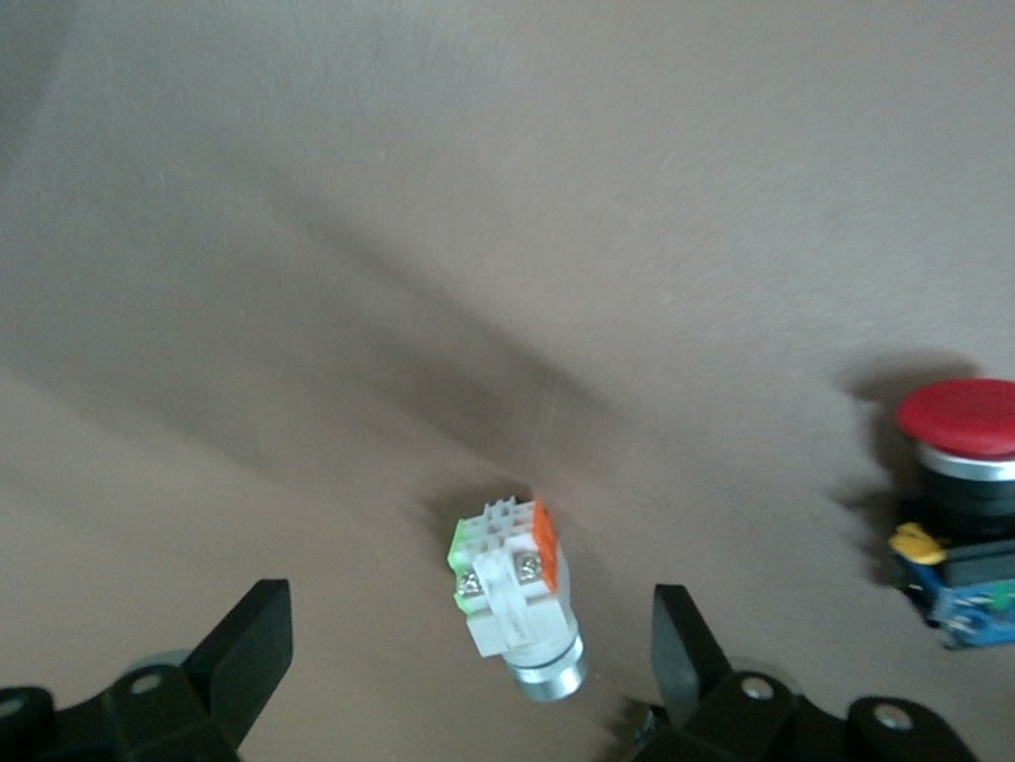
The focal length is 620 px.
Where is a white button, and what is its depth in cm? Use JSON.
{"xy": [516, 596], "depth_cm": 18.6}
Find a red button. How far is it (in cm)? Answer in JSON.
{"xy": [966, 484], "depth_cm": 17.2}
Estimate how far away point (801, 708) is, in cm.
10.2
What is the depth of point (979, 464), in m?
0.167
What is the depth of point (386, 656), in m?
0.239
